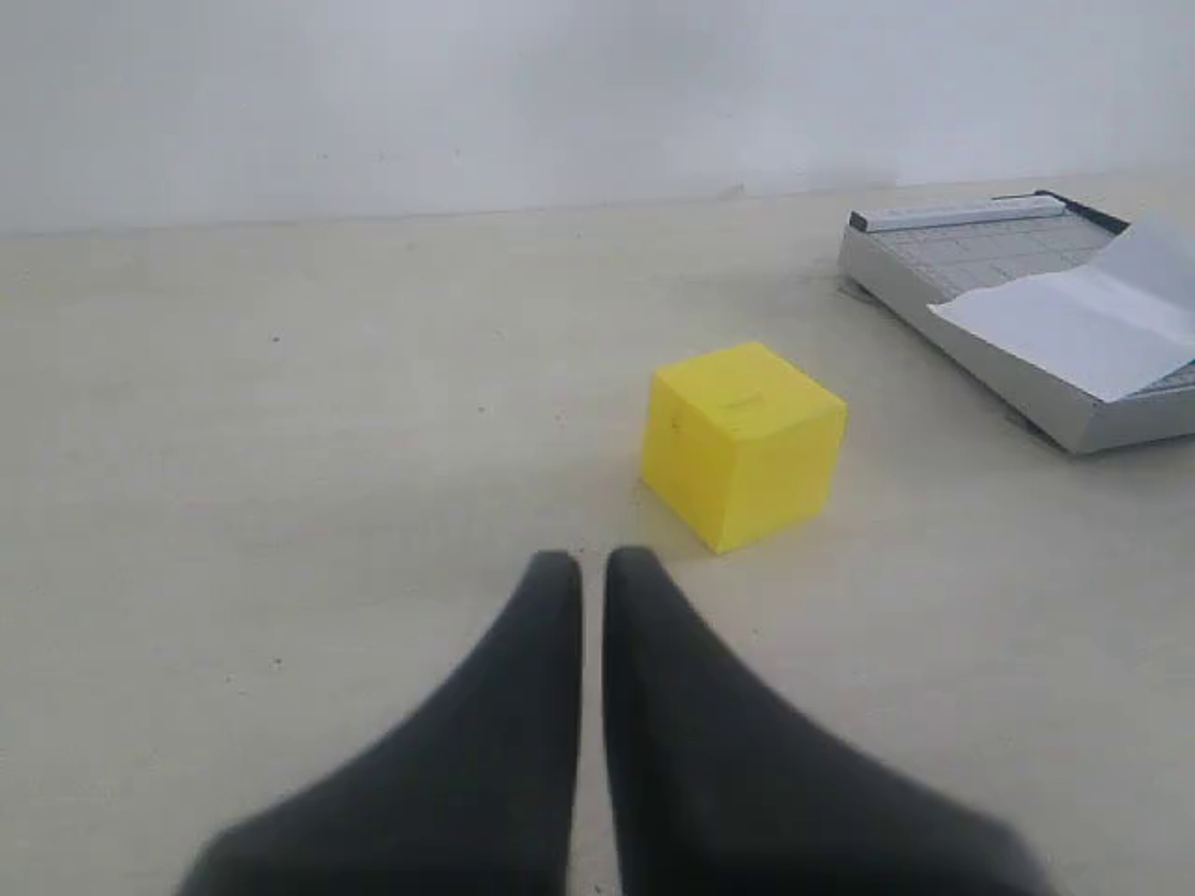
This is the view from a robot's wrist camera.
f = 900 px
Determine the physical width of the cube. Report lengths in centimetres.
8.6 cm
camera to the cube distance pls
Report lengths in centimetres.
35.6 cm
